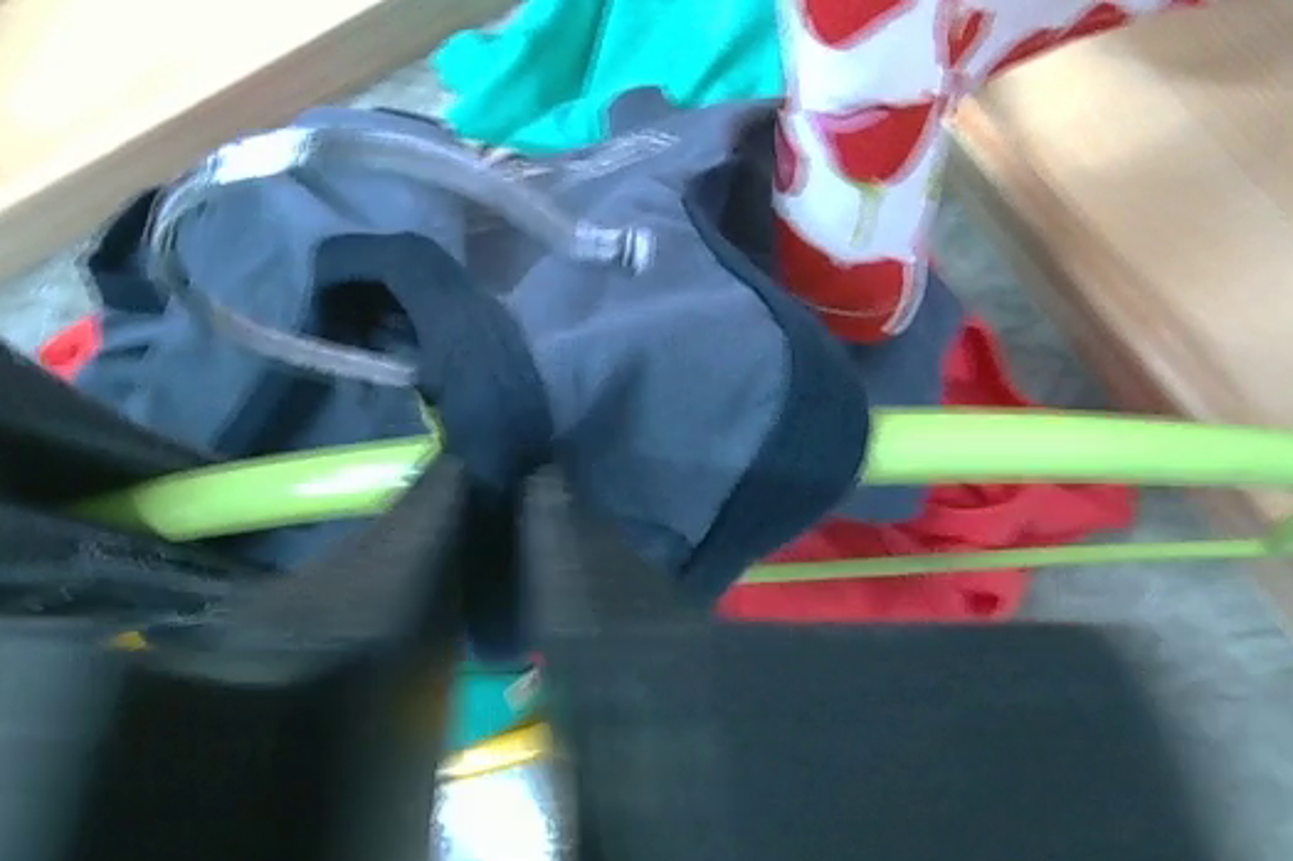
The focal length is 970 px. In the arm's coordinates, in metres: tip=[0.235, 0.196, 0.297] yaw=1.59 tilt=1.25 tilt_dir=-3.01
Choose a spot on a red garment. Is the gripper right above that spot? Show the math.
Red garment: at (966, 516)
Spot straight below the gripper: (497, 460)
Offset right in the image: about 0.083 m
Offset up in the image: about 0.023 m (measured parallel to the ground, though from here the point appears below the landing spot)
Image right, in the arm's axes = (cos(yaw), sin(yaw)) = (cos(1.59), sin(1.59)) = (-0.019, 1.000)
Image up, in the arm's axes = (-sin(yaw), cos(yaw)) = (-1.000, -0.019)
Move = offset right * image right + offset up * image up = 0.083 * (-0.019, 1.000) + 0.023 * (-1.000, -0.019) = (-0.025, 0.083) m
New position = tip + move = (0.235, 0.196) + (-0.025, 0.083) = (0.210, 0.279) m
Length of the move = sqrt((-0.025)^2 + 0.083^2) = 0.087 m
Lined up (within 0.02 m)? 0.087 >= 0.02, so no
